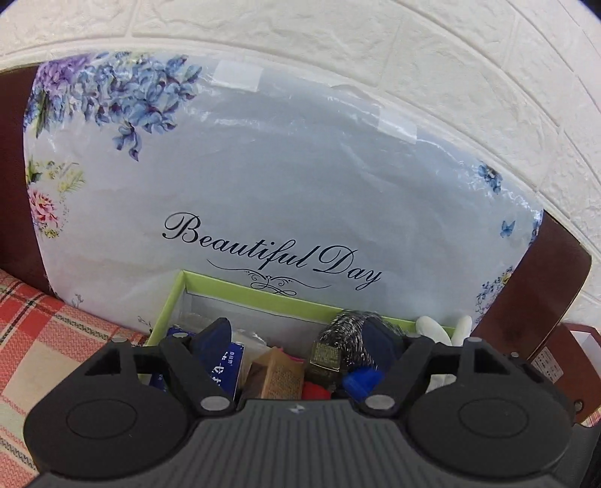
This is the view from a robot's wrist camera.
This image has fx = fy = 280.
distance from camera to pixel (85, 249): 19.8cm.
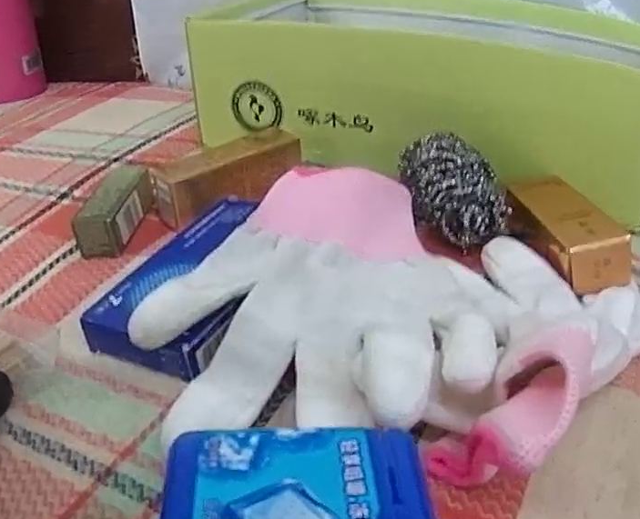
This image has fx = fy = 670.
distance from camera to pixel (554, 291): 26.0cm.
